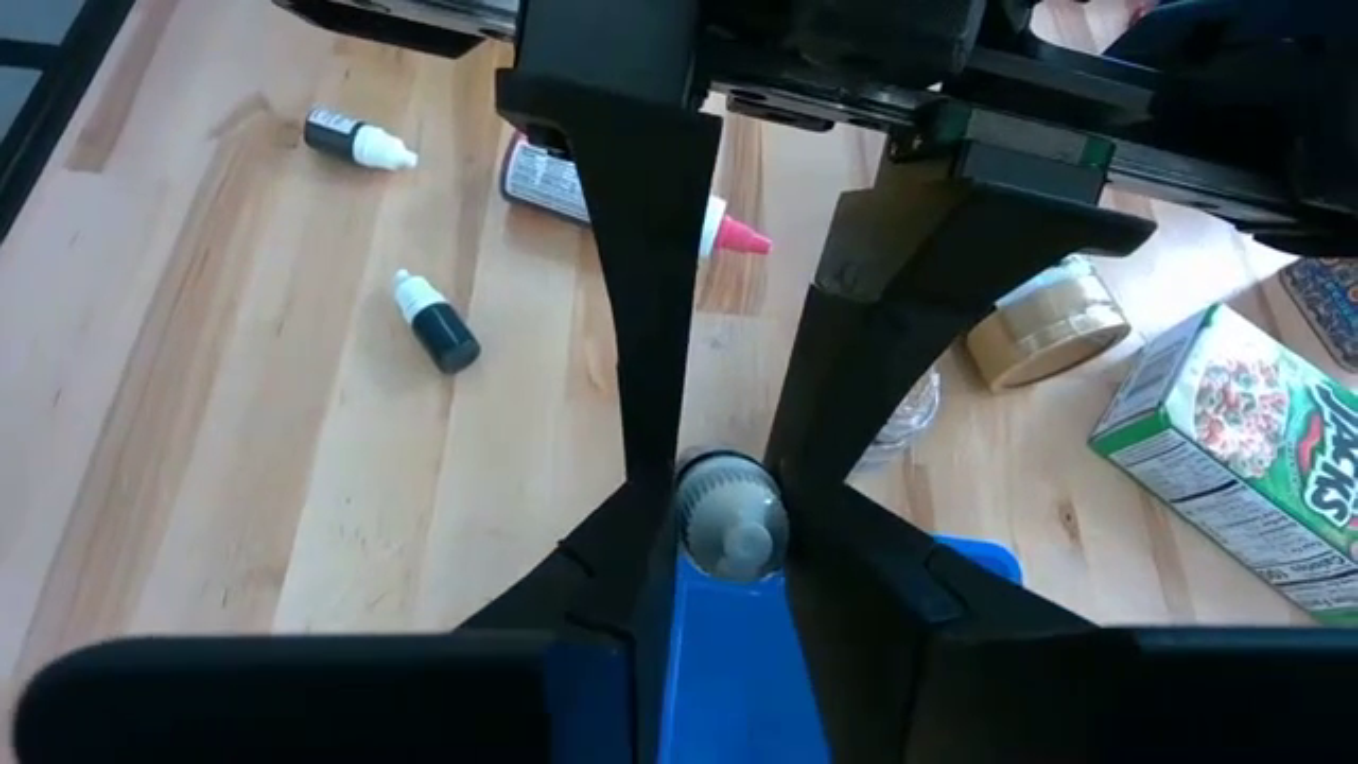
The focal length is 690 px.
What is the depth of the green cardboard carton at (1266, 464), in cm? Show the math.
Actual size ≈ 8.3 cm
Edge pixels: (1210, 538), (1333, 378)
Apparent size = √((1333 − 1210)² + (538 − 378)²) = 202 px
Depth = focal length × actual size / apparent size = 690 × 8.3 / 202 = 28.4 cm
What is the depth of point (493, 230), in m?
0.31
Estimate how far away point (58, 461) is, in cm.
24.4
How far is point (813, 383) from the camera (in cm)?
11.9
